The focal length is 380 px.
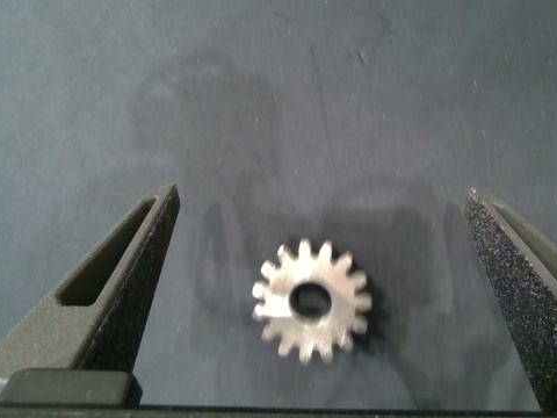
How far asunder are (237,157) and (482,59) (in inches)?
4.33

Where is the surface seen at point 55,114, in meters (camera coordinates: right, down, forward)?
(-0.103, -0.044, 0.177)

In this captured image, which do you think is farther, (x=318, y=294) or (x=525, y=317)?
(x=318, y=294)

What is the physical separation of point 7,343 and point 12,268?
5.01 inches

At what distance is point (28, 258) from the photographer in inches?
6.81

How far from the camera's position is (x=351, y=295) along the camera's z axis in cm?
12.9

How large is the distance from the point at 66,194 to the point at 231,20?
108mm

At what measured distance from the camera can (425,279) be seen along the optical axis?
0.149 m

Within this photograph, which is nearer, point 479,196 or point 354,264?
point 479,196

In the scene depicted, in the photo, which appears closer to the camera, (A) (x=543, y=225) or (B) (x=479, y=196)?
(B) (x=479, y=196)

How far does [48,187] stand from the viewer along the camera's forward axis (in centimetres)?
17.4

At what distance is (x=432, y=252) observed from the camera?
0.150 meters

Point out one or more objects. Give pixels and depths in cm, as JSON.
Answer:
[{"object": "gear", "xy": [311, 303], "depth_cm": 13.9}]

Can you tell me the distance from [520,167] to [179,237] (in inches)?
5.66

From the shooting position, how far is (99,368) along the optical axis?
2.87 inches

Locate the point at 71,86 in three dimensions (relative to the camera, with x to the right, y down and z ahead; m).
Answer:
(-0.096, -0.057, 0.177)

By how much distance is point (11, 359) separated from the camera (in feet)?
0.217

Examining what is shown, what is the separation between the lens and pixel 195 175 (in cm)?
16.5
